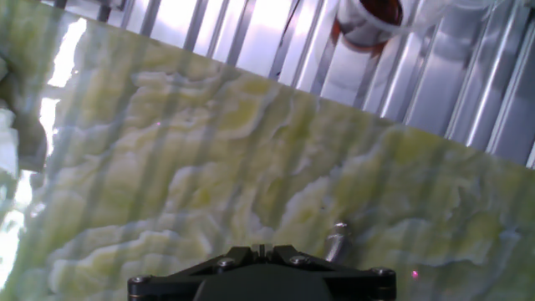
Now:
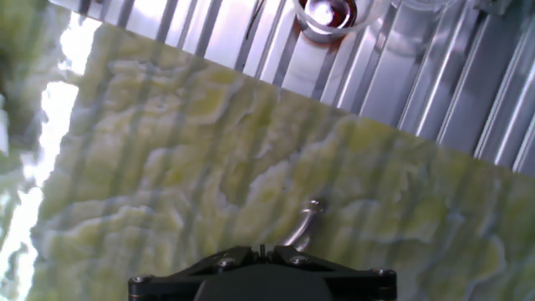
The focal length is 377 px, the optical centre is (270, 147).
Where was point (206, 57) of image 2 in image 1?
[238, 65]
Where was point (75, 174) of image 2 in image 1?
[92, 197]
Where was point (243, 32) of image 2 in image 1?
[278, 37]
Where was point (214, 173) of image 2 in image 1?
[247, 192]
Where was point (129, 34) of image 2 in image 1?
[153, 43]
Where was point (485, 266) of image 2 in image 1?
out of view
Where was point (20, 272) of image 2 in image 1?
out of view
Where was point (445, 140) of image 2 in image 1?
[499, 150]
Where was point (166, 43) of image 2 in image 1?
[195, 51]
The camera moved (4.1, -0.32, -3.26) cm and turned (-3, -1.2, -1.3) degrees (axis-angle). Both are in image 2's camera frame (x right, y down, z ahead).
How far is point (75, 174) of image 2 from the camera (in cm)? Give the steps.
Match in image 1: (92, 197)
Lens distortion: small
Corrected for the turn = (92, 197) rotated by (3, 1.2, 1.3) degrees = (102, 173)
Shift in x = 102 - 75 = 27 px
Pixels from centre = 102 - 270 = -168 px
Depth = (focal length * move right - pixels from centre * move ahead) / shift = (377 * 4.1 - (-168) * (-3.26)) / 27 = (1545.7 - 547.68) / 27 = 998.02 / 27 = 37.0 cm
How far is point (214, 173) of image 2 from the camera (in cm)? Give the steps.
Match in image 1: (247, 192)
Lens distortion: small
Corrected for the turn = (247, 192) rotated by (3, 1.2, 1.3) degrees = (254, 172)
Shift in x = 254 - 214 = 40 px
Pixels from centre = 254 - 270 = -16 px
Depth = (focal length * move right - pixels from centre * move ahead) / shift = (377 * 4.1 - (-16) * (-3.26)) / 40 = (1545.7 - 52.16) / 40 = 1493.54 / 40 = 37.3 cm
